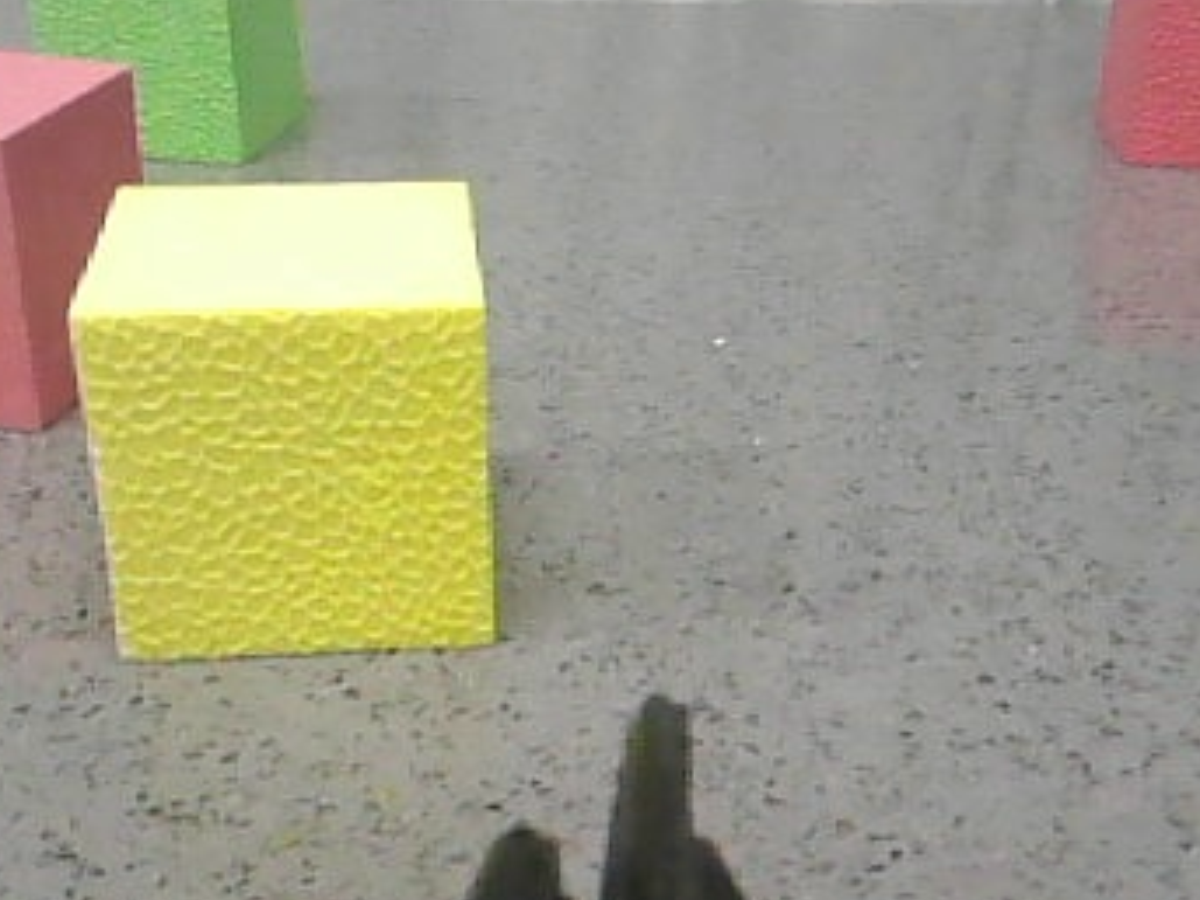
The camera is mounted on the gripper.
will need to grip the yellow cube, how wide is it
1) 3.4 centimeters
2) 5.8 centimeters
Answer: 2)
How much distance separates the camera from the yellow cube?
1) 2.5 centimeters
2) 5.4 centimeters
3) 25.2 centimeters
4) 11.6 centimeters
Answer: 3)
